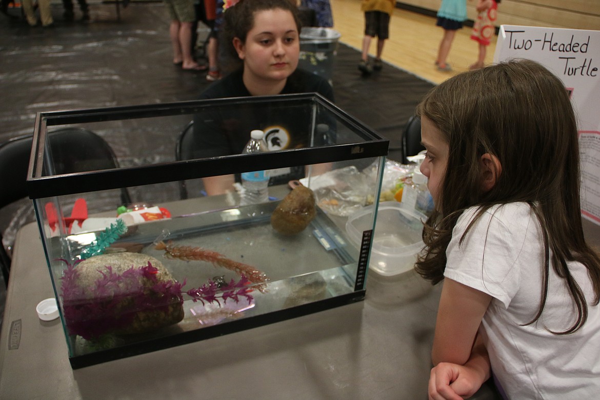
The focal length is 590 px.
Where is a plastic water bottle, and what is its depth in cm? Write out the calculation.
Pixel: (255, 177)
Endpoints: (254, 203), (257, 130)
Size in the image = sqrt((257 - 254)**2 + (203 - 130)**2) = 73 px
True size ~ 16.8 cm
Distance = focal length * true size / size in the image = 590 * 16.8 / 73 = 135.8 cm
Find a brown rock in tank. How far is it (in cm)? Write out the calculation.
Pixel: (294, 212)
Endpoints: (278, 231), (311, 190)
Size in the image = sqrt((311 - 278)**2 + (231 - 190)**2) = 53 px
True size ~ 11.7 cm
Distance = focal length * true size / size in the image = 590 * 11.7 / 53 = 130.2 cm
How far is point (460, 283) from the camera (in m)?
1.030
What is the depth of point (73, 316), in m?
1.066
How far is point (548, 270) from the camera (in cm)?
103.8
